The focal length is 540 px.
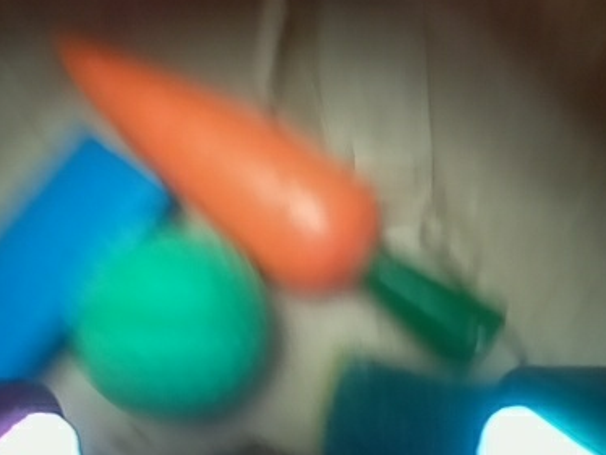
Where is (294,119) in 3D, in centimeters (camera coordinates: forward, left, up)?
(14.3, 0.2, 2.9)

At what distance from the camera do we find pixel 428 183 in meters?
0.139

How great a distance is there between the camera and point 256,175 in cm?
12.0

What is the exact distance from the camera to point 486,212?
13.7cm

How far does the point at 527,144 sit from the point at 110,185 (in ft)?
0.348

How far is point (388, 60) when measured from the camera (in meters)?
0.146

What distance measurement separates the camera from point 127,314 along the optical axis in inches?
4.10

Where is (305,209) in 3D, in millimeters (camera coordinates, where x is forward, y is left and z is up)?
(117, -1, 4)

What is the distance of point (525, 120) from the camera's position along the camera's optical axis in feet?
0.465

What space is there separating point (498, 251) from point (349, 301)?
39 millimetres

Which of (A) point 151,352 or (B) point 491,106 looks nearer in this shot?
(A) point 151,352

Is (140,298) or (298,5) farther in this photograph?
(298,5)

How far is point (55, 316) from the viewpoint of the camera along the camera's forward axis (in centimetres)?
12.0

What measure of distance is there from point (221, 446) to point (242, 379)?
0.022m

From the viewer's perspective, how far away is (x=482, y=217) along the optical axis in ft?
0.449

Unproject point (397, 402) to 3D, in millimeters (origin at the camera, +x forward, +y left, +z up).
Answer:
(106, -19, -34)

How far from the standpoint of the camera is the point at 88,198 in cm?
12.7

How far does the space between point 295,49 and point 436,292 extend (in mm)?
76

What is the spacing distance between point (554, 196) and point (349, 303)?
0.195ft
